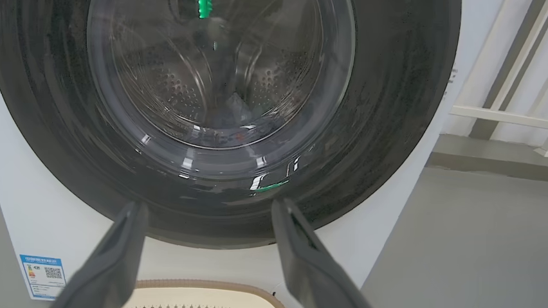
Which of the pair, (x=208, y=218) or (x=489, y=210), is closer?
(x=208, y=218)

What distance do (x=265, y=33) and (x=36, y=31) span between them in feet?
0.77

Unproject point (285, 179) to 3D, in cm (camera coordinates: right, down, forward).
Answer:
(1.3, 3.3, 40.2)

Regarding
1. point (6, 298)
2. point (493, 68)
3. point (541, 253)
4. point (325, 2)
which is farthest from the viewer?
point (493, 68)

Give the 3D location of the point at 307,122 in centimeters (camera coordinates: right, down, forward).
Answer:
(4.0, -3.9, 40.5)

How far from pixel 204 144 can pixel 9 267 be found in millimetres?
462

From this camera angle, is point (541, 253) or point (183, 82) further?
point (541, 253)

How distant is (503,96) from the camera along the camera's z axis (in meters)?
1.33

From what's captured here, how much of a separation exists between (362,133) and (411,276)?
0.51 meters

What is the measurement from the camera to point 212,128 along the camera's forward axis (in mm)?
403

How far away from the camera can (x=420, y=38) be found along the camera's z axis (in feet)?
1.06

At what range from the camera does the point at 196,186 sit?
0.39 m

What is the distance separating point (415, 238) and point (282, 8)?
2.432ft

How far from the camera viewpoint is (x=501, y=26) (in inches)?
47.23

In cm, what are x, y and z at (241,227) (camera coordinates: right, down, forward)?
(-4.1, 9.4, 39.8)

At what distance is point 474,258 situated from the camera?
85.8 centimetres

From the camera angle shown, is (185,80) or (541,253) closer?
(185,80)

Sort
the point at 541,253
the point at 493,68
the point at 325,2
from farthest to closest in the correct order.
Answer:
the point at 493,68 > the point at 541,253 > the point at 325,2

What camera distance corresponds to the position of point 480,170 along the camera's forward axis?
134.5 centimetres

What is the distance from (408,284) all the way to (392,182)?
1.278 feet

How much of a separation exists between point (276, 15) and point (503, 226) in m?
1.01

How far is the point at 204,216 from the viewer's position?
38.8 cm

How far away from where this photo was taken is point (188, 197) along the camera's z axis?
381 millimetres
